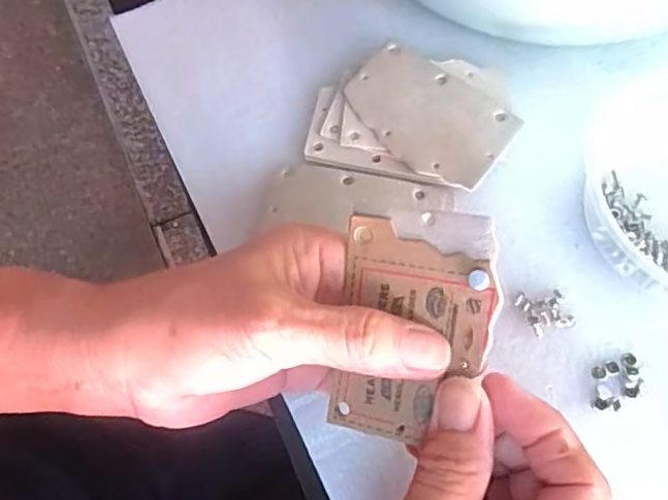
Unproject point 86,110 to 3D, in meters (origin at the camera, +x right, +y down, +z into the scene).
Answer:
(-0.491, -0.274, 1.209)

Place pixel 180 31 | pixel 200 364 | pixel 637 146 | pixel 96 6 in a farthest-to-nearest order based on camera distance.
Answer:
1. pixel 96 6
2. pixel 180 31
3. pixel 637 146
4. pixel 200 364

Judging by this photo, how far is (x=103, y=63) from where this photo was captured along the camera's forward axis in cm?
127.8

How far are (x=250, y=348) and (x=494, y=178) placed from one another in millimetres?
169

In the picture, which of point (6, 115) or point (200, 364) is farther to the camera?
point (6, 115)

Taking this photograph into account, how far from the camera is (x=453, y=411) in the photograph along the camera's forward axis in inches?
8.12

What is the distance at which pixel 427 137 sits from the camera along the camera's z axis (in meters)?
0.315

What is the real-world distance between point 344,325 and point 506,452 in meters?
0.076

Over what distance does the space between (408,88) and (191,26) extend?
129 millimetres

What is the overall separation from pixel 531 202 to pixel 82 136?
1.070 m

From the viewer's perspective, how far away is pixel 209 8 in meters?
0.355

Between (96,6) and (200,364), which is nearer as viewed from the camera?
(200,364)

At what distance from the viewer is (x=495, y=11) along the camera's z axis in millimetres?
310

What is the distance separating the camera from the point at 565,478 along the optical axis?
193mm

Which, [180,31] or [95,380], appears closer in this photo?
[95,380]

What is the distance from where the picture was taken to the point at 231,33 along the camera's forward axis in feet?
1.142

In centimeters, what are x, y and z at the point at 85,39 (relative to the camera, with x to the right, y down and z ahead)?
(-53.1, -44.7, 130.8)

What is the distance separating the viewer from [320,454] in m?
0.266

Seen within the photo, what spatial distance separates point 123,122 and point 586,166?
1082 mm

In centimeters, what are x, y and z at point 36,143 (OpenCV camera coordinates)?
(-57.7, -20.5, 117.7)

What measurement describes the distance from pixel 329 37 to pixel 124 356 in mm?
220

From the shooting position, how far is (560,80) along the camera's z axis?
325mm

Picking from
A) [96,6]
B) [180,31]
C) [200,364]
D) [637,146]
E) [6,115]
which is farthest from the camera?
[96,6]
